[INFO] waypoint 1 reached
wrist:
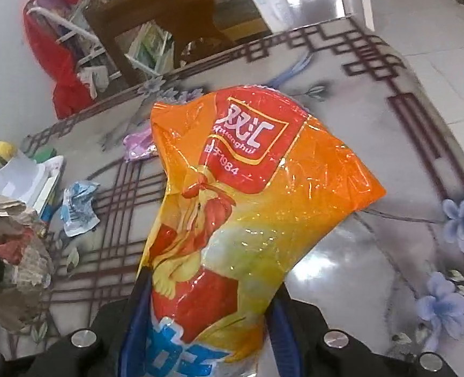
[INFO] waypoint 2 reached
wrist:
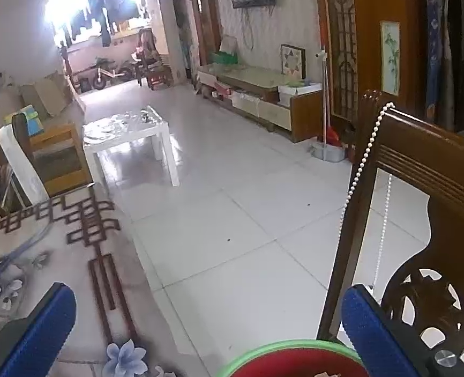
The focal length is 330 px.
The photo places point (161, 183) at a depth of 87.9 inches.
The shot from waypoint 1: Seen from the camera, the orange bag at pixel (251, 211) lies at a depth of 4.0 inches.
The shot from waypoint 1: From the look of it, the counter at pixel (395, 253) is 11.1 inches from the camera.
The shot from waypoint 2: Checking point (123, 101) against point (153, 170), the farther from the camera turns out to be point (123, 101).
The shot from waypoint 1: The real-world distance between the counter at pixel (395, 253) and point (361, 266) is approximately 1.4 inches.
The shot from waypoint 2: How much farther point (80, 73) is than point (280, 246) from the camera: 137.0 inches.
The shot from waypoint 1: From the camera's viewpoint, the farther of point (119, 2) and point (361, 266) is point (119, 2).
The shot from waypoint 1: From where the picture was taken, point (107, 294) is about 14.5 inches away.
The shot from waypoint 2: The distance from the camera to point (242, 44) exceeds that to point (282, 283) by 79.4 inches.
